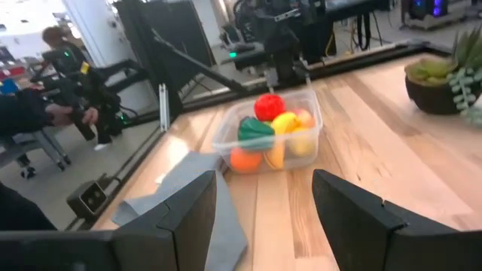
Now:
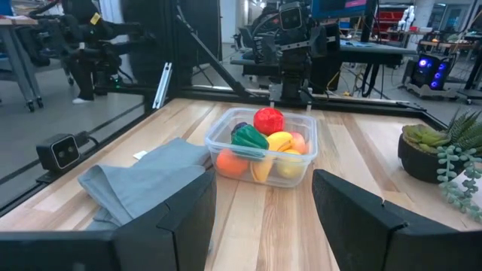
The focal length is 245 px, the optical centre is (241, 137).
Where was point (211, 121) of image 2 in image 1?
[217, 126]
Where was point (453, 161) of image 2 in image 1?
[468, 84]
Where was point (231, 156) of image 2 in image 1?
[243, 153]
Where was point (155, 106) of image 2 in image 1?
[163, 129]
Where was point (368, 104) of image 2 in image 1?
[367, 56]
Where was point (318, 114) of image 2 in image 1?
[320, 84]
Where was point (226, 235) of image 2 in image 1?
[258, 228]
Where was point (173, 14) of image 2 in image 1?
[151, 38]
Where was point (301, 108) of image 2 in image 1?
[301, 83]
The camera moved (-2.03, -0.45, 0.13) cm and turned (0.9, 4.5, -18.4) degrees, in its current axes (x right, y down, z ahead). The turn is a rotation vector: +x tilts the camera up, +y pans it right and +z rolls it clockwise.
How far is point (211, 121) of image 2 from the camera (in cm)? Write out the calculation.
Match in image 1: (217, 126)
Lens distortion: small
Without the rotation = (217, 126) rotated by (-0.9, -4.5, 18.4) degrees = (202, 120)
Shift in x = 202 − 211 = -9 px, too small to triangulate
Depth by eye ≈ 60.6 cm
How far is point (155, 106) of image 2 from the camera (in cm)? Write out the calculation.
Match in image 1: (163, 129)
Lens distortion: small
Without the rotation = (163, 129) rotated by (-0.9, -4.5, 18.4) degrees = (148, 105)
Shift in x = 148 − 155 = -7 px, too small to triangulate
Depth by eye ≈ 68.0 cm
